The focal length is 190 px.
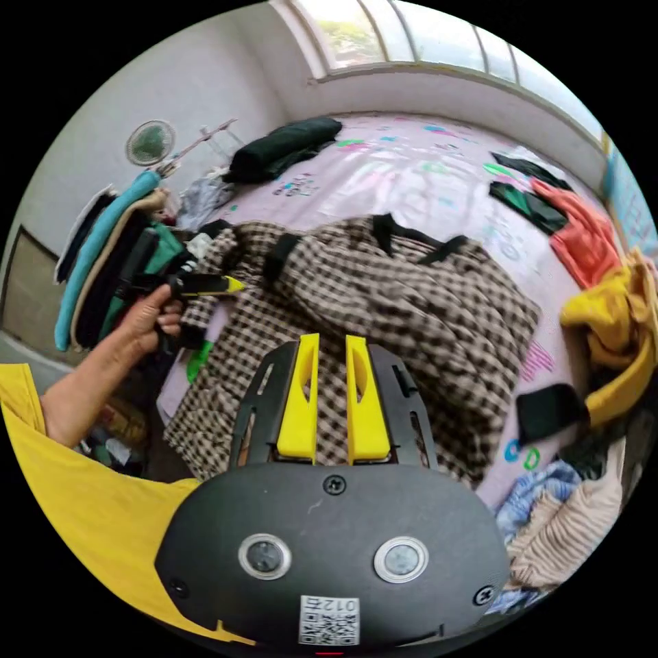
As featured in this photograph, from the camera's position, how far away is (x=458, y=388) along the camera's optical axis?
0.698 ft

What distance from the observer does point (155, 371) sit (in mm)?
431

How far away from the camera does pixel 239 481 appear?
0.042 metres

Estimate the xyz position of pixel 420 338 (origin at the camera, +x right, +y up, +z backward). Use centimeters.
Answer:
(12.3, -0.4, -23.9)

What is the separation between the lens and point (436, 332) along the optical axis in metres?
0.235

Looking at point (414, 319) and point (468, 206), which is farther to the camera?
point (468, 206)

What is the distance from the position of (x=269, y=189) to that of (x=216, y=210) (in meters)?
0.303

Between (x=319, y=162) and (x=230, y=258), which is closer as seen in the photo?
(x=230, y=258)

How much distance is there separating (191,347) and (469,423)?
550mm

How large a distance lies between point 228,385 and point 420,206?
24.46 inches

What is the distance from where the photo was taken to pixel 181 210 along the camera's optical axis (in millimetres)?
737

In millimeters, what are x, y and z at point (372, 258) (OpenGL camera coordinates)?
(80, 135, -321)

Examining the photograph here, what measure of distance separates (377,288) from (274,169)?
0.798 m

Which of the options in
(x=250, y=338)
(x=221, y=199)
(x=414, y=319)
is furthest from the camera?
(x=221, y=199)

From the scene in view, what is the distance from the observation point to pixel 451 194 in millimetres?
401

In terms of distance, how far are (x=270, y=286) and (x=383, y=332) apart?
255 mm

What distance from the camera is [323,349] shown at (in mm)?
314

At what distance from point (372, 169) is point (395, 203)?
0.244 metres

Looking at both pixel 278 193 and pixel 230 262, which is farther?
pixel 278 193

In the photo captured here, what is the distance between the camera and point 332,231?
0.388 metres

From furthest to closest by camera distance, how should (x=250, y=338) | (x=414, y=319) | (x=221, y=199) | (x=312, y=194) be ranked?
(x=221, y=199) > (x=312, y=194) > (x=250, y=338) > (x=414, y=319)

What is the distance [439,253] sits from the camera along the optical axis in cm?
31.1

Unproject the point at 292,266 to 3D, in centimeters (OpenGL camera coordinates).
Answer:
(-6.5, 12.6, -33.8)
